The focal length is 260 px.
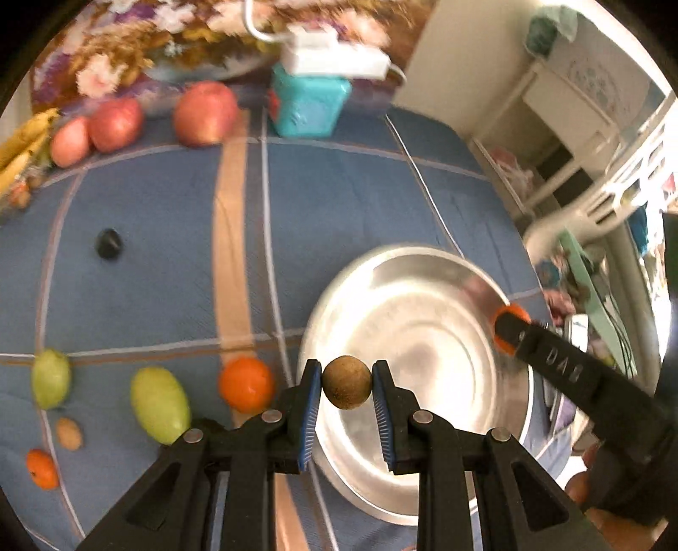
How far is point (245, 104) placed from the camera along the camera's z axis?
266 mm

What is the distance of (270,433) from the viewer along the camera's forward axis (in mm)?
69

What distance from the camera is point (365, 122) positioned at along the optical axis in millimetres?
329

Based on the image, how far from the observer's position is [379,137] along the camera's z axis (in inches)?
12.66

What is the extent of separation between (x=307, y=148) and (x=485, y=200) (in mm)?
286

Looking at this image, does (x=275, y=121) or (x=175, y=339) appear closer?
(x=175, y=339)

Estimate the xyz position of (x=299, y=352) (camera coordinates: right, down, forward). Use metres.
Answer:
(-0.032, 0.041, 0.187)

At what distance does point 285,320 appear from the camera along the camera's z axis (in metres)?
0.192

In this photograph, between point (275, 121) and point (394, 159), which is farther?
point (394, 159)

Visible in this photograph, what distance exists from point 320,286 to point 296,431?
147 mm

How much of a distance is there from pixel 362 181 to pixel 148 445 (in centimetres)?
31.8

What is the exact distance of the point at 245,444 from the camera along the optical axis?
0.062m

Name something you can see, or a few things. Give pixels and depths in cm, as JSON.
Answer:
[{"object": "small brown round fruit", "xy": [348, 382], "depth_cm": 10.8}, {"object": "shiny metal bowl", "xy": [424, 297], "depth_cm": 23.7}, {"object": "green fruit", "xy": [160, 405], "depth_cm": 11.5}]

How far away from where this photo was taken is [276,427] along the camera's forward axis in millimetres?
71

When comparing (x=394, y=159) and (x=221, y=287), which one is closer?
(x=221, y=287)

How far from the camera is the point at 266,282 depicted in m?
0.195

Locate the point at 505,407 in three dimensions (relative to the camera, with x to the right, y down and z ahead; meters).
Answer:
(0.169, 0.114, 0.215)

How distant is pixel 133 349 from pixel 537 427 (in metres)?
0.429
